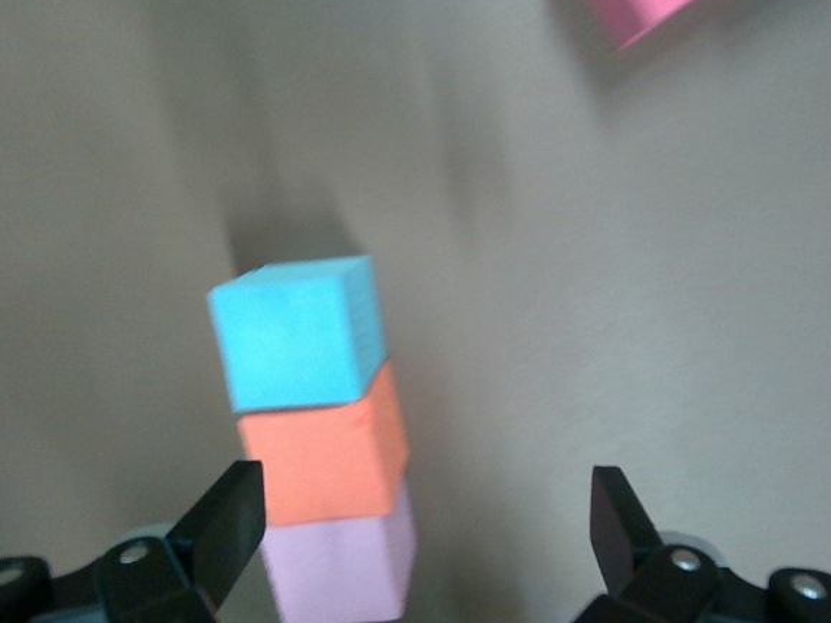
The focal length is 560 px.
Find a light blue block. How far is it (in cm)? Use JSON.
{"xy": [297, 328], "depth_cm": 25.0}
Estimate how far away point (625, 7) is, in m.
0.23
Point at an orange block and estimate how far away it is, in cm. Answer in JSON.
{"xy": [333, 461], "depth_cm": 26.6}
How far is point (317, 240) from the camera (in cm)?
30.0
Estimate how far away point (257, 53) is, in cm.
28.2
